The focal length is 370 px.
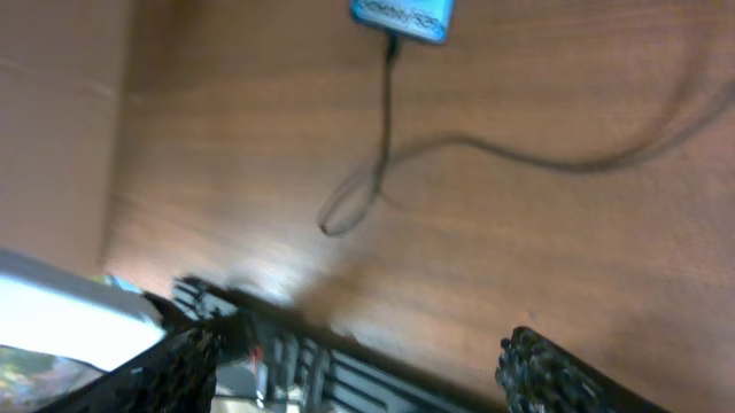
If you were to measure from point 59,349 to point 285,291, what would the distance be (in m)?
0.233

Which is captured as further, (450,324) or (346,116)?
(346,116)

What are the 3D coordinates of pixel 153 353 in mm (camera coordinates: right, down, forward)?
(-42, 29, 73)

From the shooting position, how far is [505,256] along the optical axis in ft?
1.062

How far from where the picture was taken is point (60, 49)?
0.730 m

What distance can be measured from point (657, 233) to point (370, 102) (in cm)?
28.9

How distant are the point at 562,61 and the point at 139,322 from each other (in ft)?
1.409

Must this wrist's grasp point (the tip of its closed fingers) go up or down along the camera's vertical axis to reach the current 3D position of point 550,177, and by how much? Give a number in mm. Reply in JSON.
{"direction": "up", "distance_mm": 59}

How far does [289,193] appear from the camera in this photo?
0.485 m

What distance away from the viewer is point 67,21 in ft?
2.408

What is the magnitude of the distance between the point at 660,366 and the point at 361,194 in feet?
0.961

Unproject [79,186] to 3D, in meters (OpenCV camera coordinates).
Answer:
(-0.603, -0.042, 0.783)

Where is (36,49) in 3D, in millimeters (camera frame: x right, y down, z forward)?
(-623, -297, 702)

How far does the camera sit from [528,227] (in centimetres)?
31.4

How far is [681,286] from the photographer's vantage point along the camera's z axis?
0.254 meters

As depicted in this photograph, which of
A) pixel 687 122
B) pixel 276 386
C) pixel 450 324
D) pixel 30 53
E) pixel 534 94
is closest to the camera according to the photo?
pixel 687 122

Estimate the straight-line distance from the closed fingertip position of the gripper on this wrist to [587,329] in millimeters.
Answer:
262

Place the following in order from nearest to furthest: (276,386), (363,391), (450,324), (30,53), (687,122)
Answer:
(687,122), (450,324), (363,391), (276,386), (30,53)

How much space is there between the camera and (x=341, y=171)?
0.438 meters

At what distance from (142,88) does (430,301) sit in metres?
0.739

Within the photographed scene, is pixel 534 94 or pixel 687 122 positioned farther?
pixel 534 94

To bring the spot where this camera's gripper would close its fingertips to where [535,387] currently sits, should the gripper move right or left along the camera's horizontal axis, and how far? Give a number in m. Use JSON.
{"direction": "right", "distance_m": 0.037}

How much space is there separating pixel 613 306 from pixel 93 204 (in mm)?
945

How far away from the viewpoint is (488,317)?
328 millimetres

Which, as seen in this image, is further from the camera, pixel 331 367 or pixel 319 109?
pixel 319 109

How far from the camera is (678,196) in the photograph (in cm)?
25.8

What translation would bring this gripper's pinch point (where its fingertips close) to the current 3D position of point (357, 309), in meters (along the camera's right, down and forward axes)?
(-0.007, 0.079, 0.317)
